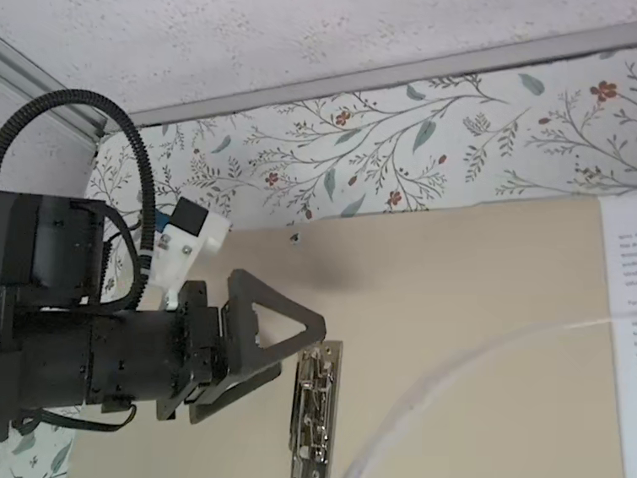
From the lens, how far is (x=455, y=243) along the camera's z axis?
45.4 cm

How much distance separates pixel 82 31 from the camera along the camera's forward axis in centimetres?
63.8

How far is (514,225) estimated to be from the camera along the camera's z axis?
1.429 feet

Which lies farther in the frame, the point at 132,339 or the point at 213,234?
the point at 213,234

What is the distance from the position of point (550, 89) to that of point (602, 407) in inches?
9.36

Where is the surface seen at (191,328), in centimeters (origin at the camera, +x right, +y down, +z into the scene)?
(-8.2, 5.3, 37.5)

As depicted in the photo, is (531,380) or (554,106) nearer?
(531,380)

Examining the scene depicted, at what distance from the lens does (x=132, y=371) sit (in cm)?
37.3

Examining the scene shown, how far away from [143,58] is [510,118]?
427 millimetres

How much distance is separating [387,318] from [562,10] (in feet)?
0.954

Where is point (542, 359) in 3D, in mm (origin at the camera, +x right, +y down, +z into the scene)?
(154, 76, 392)

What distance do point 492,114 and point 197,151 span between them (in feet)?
1.114

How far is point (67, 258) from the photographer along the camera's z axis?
34.3 cm

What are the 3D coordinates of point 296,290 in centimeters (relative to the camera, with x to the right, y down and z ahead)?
(-1.9, 4.1, 51.5)

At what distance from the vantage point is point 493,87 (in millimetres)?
487

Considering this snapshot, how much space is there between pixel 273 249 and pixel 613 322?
0.967 ft

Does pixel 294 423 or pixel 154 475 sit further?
pixel 154 475

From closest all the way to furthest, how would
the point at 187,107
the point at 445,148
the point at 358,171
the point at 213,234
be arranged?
the point at 213,234 < the point at 445,148 < the point at 358,171 < the point at 187,107

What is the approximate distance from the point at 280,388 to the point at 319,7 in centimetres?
33.0

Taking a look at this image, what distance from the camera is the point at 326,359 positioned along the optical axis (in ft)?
1.543

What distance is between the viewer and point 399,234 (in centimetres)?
48.2

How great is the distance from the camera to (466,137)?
48.4 centimetres

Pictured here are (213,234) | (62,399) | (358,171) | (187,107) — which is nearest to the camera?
(62,399)
